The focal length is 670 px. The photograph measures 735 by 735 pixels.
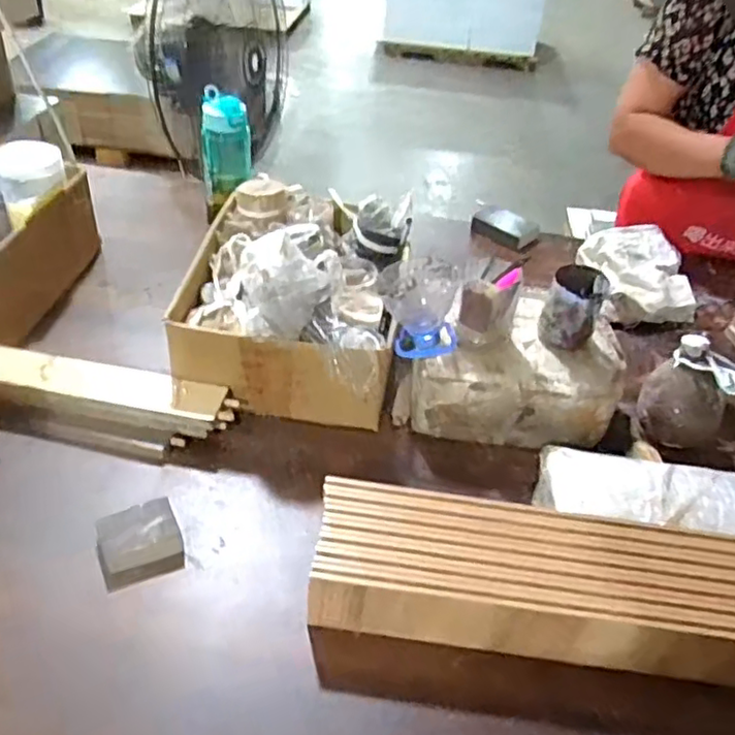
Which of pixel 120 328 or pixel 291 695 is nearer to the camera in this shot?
pixel 291 695

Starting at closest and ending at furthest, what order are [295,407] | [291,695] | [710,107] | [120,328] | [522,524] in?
[291,695]
[522,524]
[295,407]
[120,328]
[710,107]

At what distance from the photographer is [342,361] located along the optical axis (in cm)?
68.1

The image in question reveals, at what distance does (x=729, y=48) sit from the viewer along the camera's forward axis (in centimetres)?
99.3

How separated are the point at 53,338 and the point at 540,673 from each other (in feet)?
2.210

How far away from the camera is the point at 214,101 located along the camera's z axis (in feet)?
3.195

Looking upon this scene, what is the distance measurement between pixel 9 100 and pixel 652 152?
1557 mm

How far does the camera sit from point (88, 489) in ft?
2.188

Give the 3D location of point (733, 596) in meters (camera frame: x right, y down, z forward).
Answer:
(0.305, 0.191, 0.555)

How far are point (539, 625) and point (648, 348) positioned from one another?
521 mm

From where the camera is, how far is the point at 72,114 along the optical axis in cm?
249.1

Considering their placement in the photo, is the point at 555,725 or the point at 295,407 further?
the point at 295,407

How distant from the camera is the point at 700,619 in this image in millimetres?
541

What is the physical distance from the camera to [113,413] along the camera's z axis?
27.81 inches

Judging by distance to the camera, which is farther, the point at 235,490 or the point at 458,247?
the point at 458,247

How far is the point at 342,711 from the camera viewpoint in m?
0.531

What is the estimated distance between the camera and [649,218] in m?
1.159

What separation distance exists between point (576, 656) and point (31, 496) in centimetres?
53.0

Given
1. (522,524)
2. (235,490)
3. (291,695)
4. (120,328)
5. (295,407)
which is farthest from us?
(120,328)

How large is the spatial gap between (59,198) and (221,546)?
514 mm

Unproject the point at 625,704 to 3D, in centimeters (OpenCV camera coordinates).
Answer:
(21.2, 27.7, 54.7)

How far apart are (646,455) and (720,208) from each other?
567mm

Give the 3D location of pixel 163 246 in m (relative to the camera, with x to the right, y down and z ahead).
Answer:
(-0.311, -0.185, 1.015)
